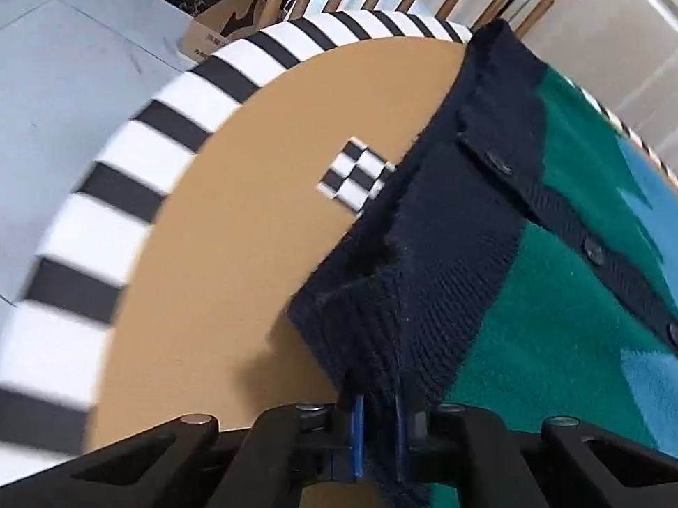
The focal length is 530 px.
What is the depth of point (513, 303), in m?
0.228
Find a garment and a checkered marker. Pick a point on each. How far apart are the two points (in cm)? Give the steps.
Garment: at (496, 320), depth ≈ 21.7 cm
Checkered marker: at (360, 173), depth ≈ 22.3 cm
Difference across the image ≈ 8.5 cm
Depth difference = 22.3 − 21.7 = 0.6 cm
Straight-line distance = √(difference across the image² + depth difference²) = √(8.5² + 0.6²) = 8.5 cm
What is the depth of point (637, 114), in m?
1.204
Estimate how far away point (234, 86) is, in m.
0.205
